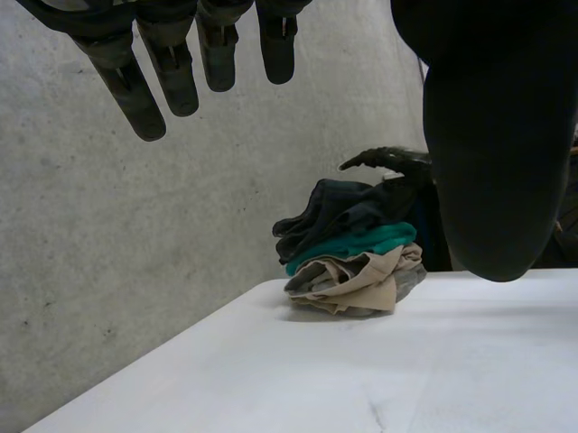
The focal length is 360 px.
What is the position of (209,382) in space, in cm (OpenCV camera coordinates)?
(-11.9, 24.4, 52.6)

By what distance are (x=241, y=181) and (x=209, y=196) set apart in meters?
0.123

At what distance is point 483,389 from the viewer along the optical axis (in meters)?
0.373

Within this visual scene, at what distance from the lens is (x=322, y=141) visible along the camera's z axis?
1346mm

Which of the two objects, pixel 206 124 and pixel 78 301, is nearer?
pixel 78 301

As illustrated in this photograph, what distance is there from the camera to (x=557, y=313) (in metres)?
0.471

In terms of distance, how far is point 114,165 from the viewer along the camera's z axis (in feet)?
2.304

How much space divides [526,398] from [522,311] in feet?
0.609

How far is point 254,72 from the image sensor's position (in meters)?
1.075

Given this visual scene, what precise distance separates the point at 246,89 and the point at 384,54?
1263 mm

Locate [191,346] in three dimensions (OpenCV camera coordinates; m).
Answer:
(-0.189, 0.246, 0.680)

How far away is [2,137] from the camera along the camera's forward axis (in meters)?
0.563

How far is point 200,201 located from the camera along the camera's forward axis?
2.820 ft

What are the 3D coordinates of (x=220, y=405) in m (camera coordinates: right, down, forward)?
(-0.091, 0.245, 0.463)

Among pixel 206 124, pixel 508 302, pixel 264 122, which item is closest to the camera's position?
pixel 508 302

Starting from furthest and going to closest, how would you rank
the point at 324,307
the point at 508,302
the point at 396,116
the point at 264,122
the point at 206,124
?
the point at 396,116 > the point at 264,122 > the point at 206,124 > the point at 324,307 > the point at 508,302

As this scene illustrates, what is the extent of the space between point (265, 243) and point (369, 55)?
1.282 meters

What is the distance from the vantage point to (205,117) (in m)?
0.903

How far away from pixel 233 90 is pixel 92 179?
1.592 ft

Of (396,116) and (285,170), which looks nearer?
(285,170)

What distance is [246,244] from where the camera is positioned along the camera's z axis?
0.968 metres

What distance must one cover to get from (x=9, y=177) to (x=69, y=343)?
0.963 feet

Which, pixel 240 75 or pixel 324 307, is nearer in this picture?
pixel 324 307
